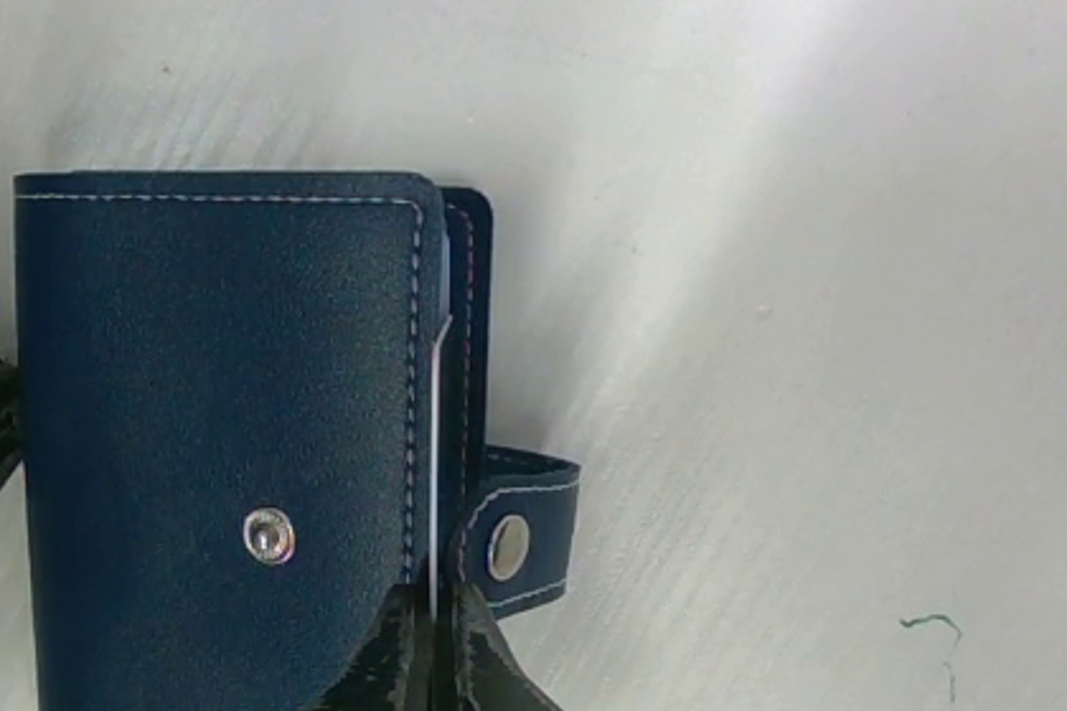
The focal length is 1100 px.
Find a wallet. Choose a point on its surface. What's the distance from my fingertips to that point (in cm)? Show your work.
Where the fingertips would meet: at (432, 605), depth ~ 15.0 cm
Wallet: at (265, 476), depth ~ 15.7 cm
Ahead = object depth - fingertip depth = 15.7 - 15.0 = 0.7 cm
Right of the fingertips ~ -2.4 cm
Down from the fingertips ~ -1.8 cm
Distance = sqrt(ahead**2 + right**2 + down**2) = sqrt(0.7**2 + (-2.4)**2 + (-1.8)**2) = 3.1 cm
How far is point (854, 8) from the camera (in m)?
0.173
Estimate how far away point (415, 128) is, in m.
0.181
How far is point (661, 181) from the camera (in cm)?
18.0
